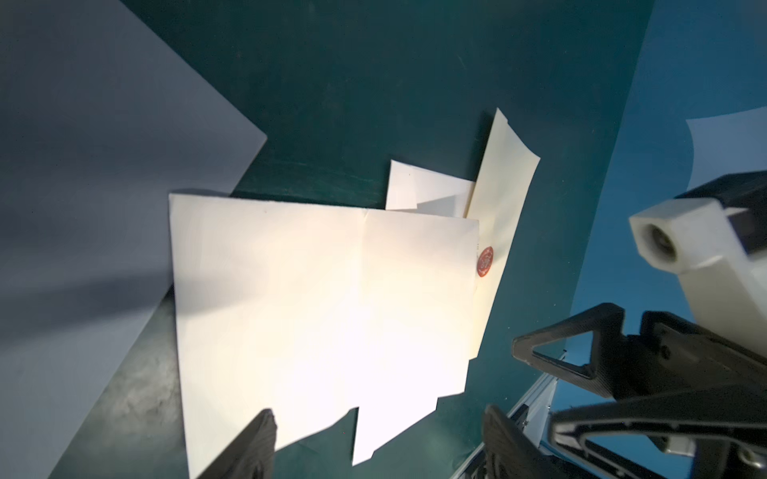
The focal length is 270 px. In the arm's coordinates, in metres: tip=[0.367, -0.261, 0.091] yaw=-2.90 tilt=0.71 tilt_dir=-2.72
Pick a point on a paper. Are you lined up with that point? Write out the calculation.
Paper: at (323, 298)
Spot straight below the gripper: (291, 315)
Gap right in the image ~ 0.020 m
Gap up in the image ~ 0.003 m
Image right, in the arm's axes = (cos(yaw), sin(yaw)) = (cos(-2.90), sin(-2.90)) = (-0.971, -0.239)
Image up, in the arm's axes = (-sin(yaw), cos(yaw)) = (0.239, -0.971)
Move = gap right * image right + gap up * image up = 0.020 * (-0.971, -0.239) + 0.003 * (0.239, -0.971) = (-0.019, -0.008) m
Goal = tip + move = (0.367, -0.261) + (-0.019, -0.008) = (0.348, -0.269) m
Distance to move = sqrt((-0.019)**2 + (-0.008)**2) = 0.021 m
Lined up (within 0.02 m)? 0.021 >= 0.02, so no
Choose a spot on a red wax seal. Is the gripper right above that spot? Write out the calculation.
Red wax seal: at (485, 258)
Spot straight below the gripper: (291, 315)
Gap right in the image ~ 0.201 m
Gap up in the image ~ -0.016 m (as if seen from straight overhead; perspective puts the point's pixel above the landing spot)
Image right, in the arm's axes = (cos(yaw), sin(yaw)) = (cos(-2.90), sin(-2.90)) = (-0.971, -0.239)
Image up, in the arm's axes = (-sin(yaw), cos(yaw)) = (0.239, -0.971)
Move = gap right * image right + gap up * image up = 0.201 * (-0.971, -0.239) + (-0.016) * (0.239, -0.971) = (-0.199, -0.033) m
Goal = tip + move = (0.367, -0.261) + (-0.199, -0.033) = (0.168, -0.294) m
Distance to move = sqrt((-0.199)**2 + (-0.033)**2) = 0.202 m
Lined up (within 0.02 m)? 0.202 >= 0.02, so no
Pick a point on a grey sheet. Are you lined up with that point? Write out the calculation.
Grey sheet: at (118, 128)
Spot straight below the gripper: (291, 315)
Gap right in the image ~ -0.050 m
Gap up in the image ~ 0.087 m
Image right, in the arm's axes = (cos(yaw), sin(yaw)) = (cos(-2.90), sin(-2.90)) = (-0.971, -0.239)
Image up, in the arm's axes = (-sin(yaw), cos(yaw)) = (0.239, -0.971)
Move = gap right * image right + gap up * image up = -0.050 * (-0.971, -0.239) + 0.087 * (0.239, -0.971) = (0.069, -0.073) m
Goal = tip + move = (0.367, -0.261) + (0.069, -0.073) = (0.436, -0.334) m
Distance to move = sqrt(0.069**2 + (-0.073)**2) = 0.100 m
Lined up (within 0.02 m)? 0.100 >= 0.02, so no
